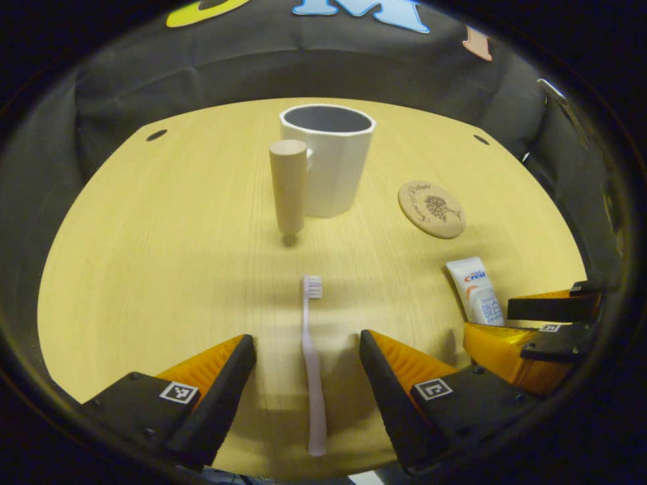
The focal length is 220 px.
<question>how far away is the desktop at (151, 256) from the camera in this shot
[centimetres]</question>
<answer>17.4 cm</answer>
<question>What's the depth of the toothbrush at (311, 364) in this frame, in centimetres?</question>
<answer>13.6 cm</answer>
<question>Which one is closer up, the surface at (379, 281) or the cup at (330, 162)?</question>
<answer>The cup at (330, 162)</answer>
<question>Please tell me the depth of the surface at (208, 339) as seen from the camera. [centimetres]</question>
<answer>14.0 cm</answer>
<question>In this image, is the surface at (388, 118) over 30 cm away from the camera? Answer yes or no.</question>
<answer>Yes</answer>
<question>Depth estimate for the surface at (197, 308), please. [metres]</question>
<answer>0.153 m</answer>
